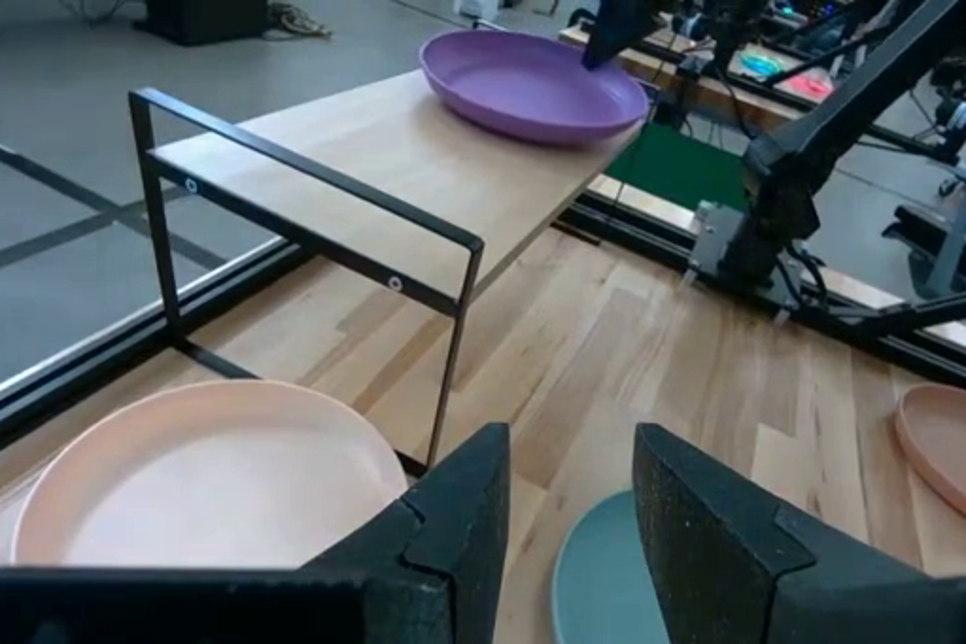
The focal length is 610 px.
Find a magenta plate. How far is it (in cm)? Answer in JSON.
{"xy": [509, 78], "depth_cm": 56.6}
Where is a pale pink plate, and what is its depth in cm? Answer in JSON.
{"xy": [237, 471], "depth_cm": 36.1}
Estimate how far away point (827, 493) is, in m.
0.47
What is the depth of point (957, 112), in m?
1.46
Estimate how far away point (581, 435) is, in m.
0.46
